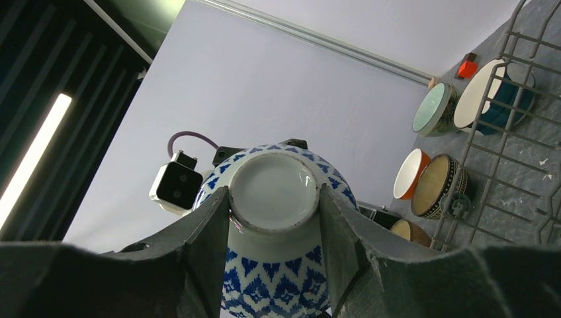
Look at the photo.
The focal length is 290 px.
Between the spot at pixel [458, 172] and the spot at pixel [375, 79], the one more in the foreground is the spot at pixel [458, 172].
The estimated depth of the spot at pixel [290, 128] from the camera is 953 mm.
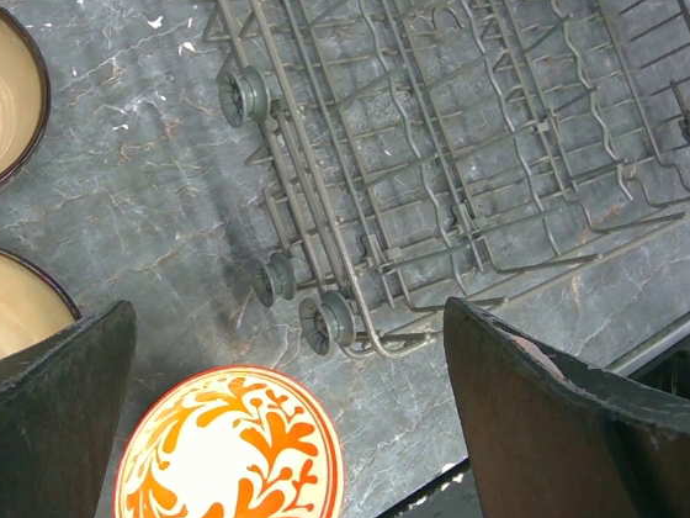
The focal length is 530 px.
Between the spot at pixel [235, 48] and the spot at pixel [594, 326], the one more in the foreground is the spot at pixel [235, 48].
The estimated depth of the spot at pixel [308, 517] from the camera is 282 mm.
